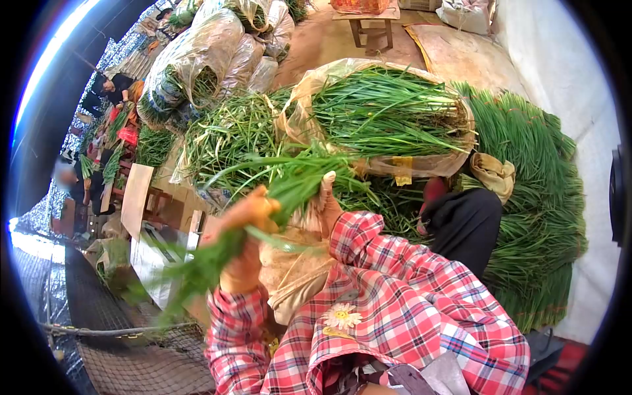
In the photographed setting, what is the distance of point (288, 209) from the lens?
0.866ft

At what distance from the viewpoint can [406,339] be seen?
16.0cm

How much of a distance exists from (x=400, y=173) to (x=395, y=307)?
0.424 metres

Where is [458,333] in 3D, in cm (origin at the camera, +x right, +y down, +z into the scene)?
(12.9, 12.5, 11.9)

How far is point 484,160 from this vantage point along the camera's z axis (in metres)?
0.518

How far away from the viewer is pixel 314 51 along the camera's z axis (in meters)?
1.136

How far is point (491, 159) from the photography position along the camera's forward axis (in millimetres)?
507

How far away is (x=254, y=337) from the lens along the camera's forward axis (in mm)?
268

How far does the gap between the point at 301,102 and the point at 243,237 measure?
0.577m

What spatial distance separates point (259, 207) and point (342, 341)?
6.54 inches

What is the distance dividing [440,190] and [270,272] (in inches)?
26.71

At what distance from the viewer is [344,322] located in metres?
0.235

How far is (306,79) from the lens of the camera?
57.5 centimetres

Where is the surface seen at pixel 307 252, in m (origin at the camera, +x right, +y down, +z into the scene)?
(-0.025, 0.134, 0.472)

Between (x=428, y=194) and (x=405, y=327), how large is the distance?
0.616 meters

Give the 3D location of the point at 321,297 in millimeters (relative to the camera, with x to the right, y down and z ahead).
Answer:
(6, 174, 317)

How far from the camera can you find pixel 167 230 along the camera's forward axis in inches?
46.65

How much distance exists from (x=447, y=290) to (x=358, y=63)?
70.4 cm
